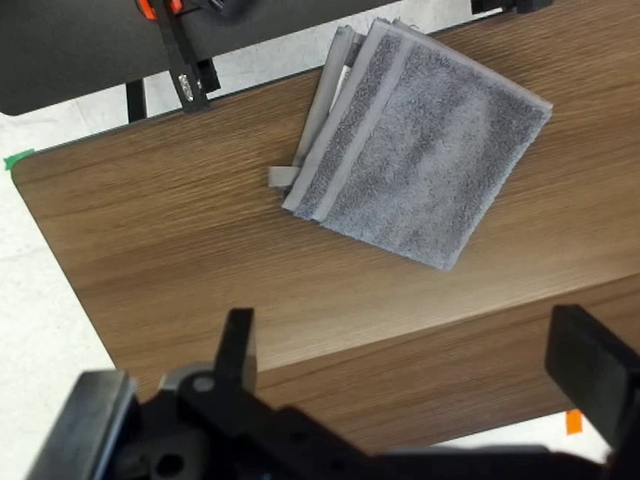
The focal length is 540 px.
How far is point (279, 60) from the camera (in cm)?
105.0
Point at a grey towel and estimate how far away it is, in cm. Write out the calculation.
Location: (433, 125)
Endpoints: (374, 244), (467, 57)
Span in the image = √((467 - 374)² + (244 - 57)²) = 209 px
Actual span ≈ 17.5 cm
Depth = focal length × actual span / span in the image = 540 × 17.5 / 209 = 45.2 cm
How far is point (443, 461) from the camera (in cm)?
9.4
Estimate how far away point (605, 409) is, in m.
0.133
